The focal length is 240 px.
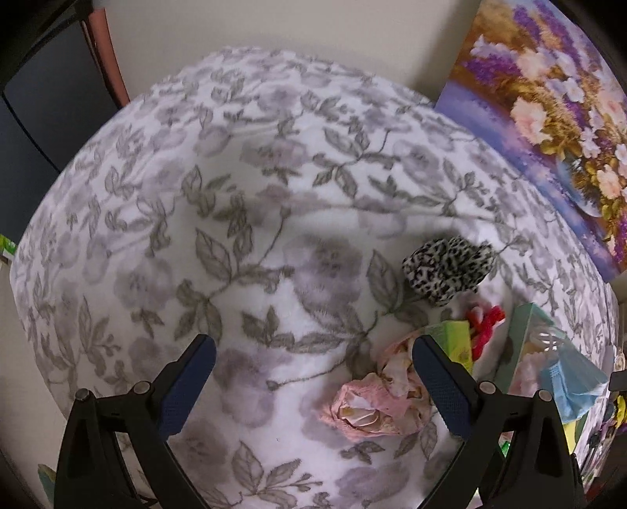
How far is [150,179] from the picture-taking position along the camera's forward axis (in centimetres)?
21.9

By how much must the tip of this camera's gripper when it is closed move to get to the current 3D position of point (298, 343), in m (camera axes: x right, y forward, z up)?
(-0.011, 0.047, -0.022)

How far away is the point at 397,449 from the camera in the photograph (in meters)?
0.151

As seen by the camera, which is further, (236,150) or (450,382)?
(236,150)

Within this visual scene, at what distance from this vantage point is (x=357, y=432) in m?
0.143

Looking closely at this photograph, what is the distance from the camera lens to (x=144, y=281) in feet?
0.599

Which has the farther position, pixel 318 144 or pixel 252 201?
pixel 318 144

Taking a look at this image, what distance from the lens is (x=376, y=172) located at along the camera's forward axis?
23.8cm

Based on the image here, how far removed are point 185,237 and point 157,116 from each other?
254 mm

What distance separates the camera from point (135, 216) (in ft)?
0.666

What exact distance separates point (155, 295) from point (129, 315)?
36mm

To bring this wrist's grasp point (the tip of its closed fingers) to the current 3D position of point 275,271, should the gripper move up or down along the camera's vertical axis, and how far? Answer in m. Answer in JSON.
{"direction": "up", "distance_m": 0.033}

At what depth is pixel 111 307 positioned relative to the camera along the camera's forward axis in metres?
0.171

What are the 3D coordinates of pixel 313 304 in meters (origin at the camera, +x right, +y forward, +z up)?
(0.001, 0.188, -0.028)

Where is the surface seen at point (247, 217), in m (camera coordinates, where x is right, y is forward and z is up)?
(-0.058, 0.204, 0.046)

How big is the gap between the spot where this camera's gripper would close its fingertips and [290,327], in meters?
0.054

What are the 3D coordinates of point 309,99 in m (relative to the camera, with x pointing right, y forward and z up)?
(-0.004, 0.277, 0.238)

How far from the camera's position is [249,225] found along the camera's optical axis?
0.205 metres

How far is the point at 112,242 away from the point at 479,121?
54.1cm

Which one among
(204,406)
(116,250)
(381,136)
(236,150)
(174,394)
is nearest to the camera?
(174,394)

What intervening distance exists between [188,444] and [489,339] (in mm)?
278

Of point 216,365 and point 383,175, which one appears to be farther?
point 383,175

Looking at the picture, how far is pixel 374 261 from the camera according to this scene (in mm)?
203

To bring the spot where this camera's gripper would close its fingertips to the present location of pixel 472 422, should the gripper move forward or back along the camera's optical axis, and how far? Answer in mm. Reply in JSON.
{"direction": "back", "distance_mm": 78}

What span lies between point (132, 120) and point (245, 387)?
1.429 ft

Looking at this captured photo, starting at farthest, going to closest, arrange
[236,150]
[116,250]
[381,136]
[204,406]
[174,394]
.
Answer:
[381,136] → [236,150] → [116,250] → [204,406] → [174,394]

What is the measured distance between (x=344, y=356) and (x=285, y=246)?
0.336ft
